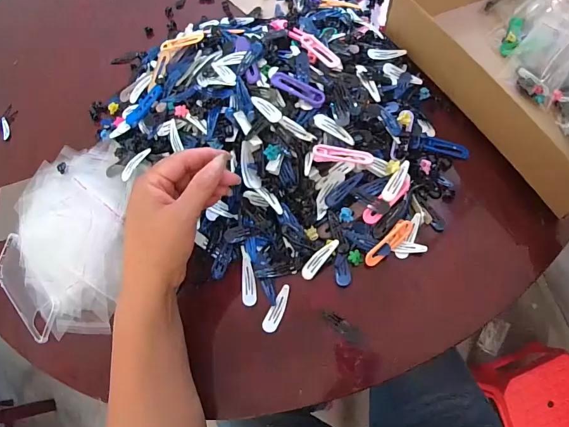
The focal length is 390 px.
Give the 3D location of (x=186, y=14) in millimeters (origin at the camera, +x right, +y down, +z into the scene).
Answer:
(-168, -291, 530)

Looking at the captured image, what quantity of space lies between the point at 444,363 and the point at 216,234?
0.410 meters

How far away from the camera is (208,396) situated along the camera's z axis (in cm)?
36.7

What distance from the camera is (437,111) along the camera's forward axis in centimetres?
41.3

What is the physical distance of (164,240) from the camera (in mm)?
283

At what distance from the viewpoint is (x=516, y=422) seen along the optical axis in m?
0.751

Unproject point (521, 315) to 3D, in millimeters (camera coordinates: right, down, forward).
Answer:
(809, 380, 1156)

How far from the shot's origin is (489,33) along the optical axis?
1.430 feet

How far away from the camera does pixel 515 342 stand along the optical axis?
1.166 metres

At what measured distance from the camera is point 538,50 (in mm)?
380

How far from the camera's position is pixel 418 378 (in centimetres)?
54.4

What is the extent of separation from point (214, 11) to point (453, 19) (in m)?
0.349

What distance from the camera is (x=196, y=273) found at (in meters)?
0.383

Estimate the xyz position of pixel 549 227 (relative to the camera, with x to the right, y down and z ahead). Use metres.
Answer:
(0.283, 0.019, 0.351)
